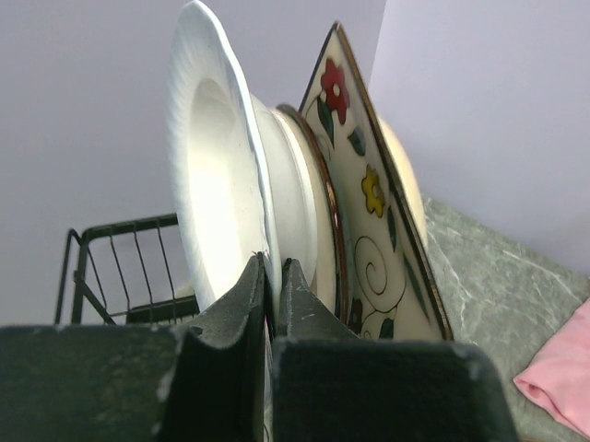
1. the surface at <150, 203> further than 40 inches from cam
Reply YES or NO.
NO.
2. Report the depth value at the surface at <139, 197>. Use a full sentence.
The z-distance from the camera to the surface at <139, 197> is 18.0 inches.
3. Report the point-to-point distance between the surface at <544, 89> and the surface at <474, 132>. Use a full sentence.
The direct distance between the surface at <544, 89> and the surface at <474, 132> works out to 5.1 inches.
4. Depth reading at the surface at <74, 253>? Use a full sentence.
Along the camera's viewing axis, the surface at <74, 253> is 14.4 inches out.
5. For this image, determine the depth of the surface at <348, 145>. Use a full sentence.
The surface at <348, 145> has a depth from the camera of 10.0 inches.
